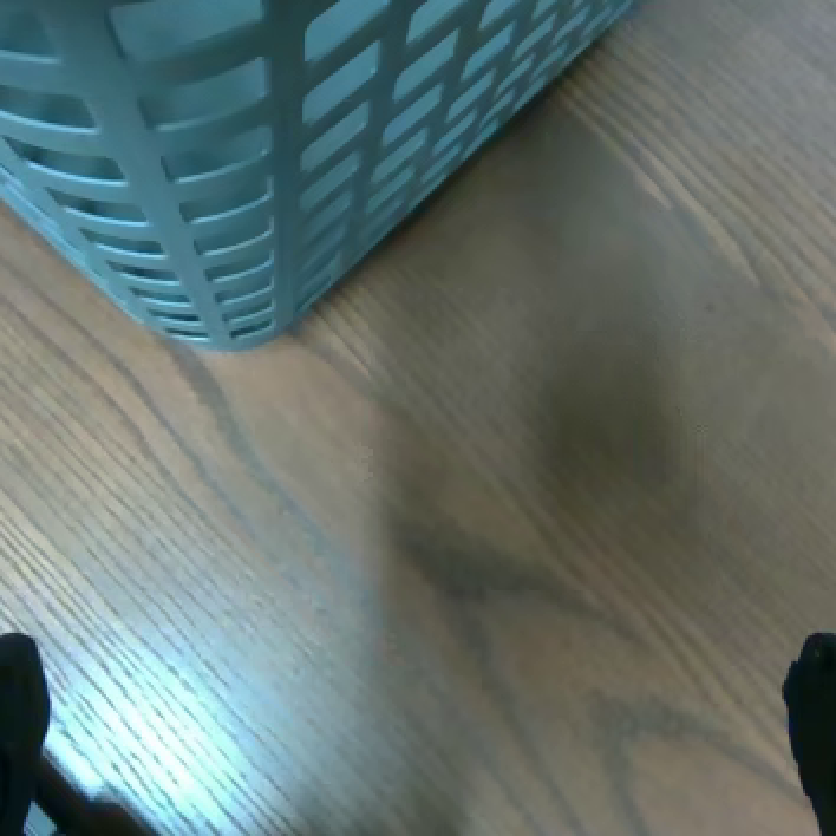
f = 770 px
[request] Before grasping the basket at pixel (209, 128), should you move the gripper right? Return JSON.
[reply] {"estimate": false}
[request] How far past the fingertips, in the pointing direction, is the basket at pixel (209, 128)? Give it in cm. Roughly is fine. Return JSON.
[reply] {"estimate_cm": 10}
